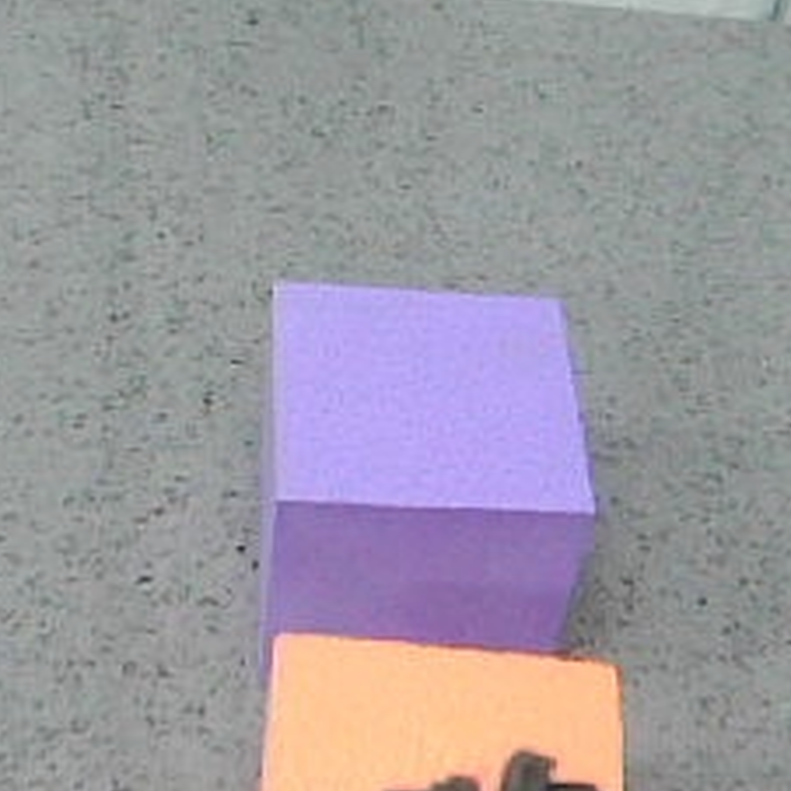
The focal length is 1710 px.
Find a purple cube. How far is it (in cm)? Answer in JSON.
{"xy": [432, 512], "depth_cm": 31.8}
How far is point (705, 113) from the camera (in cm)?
52.0
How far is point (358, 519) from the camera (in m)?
0.318
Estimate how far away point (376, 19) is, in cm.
52.6
